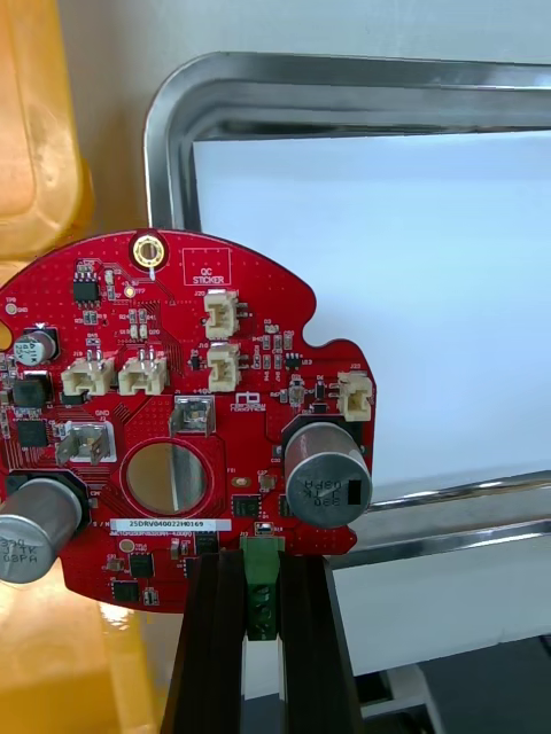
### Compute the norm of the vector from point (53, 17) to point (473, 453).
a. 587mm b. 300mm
b

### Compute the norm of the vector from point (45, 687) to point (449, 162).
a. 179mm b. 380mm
b

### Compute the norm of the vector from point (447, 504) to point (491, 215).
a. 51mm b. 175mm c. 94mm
b

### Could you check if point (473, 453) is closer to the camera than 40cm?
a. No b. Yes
b

